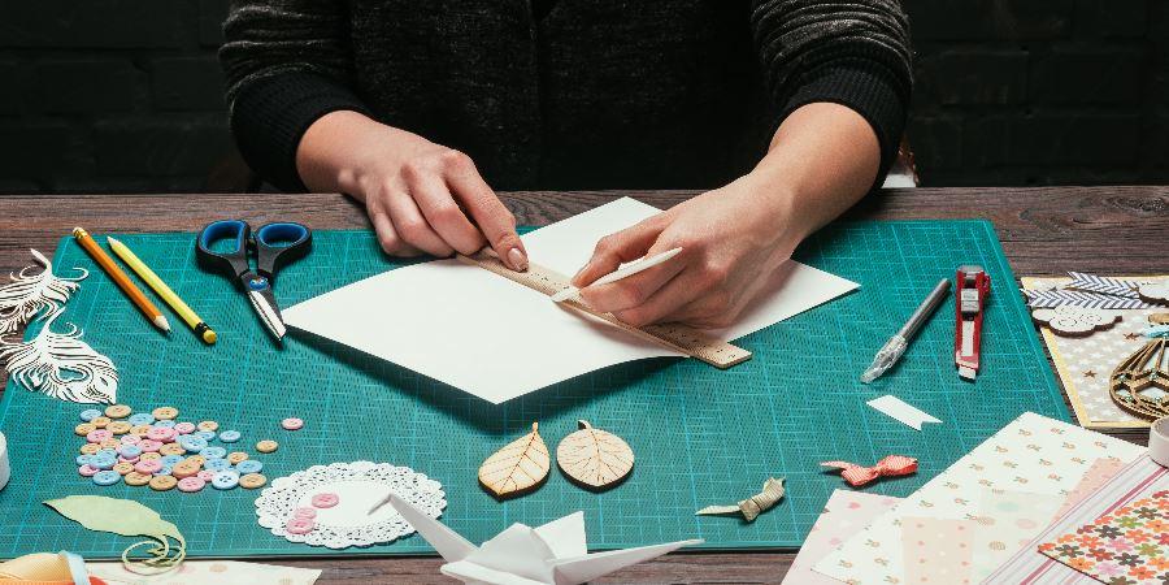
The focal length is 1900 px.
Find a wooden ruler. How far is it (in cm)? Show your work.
Pixel: (650, 333)
Edges: (460, 255), (748, 359)
Span in the image = sqrt((748 - 460)**2 + (359 - 255)**2) = 306 px
Physical span ~ 19.6 cm
Distance from the camera = focal length * physical span / span in the image = 1900 * 19.6 / 306 = 121.7 cm
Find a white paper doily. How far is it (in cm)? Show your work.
Pixel: (351, 502)
Edges: (256, 508), (444, 495)
Span in the image = sqrt((444 - 256)**2 + (508 - 495)**2) = 188 px
Physical span ~ 10.3 cm
Distance from the camera = focal length * physical span / span in the image = 1900 * 10.3 / 188 = 104.1 cm
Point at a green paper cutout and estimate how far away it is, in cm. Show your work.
Pixel: (129, 527)
Edges: (50, 499), (185, 557)
Span in the image = sqrt((185 - 50)**2 + (557 - 499)**2) = 147 px
Physical span ~ 7.9 cm
Distance from the camera = focal length * physical span / span in the image = 1900 * 7.9 / 147 = 102.1 cm
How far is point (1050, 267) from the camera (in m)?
1.312
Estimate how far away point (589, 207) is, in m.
1.418
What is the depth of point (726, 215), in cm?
125.0
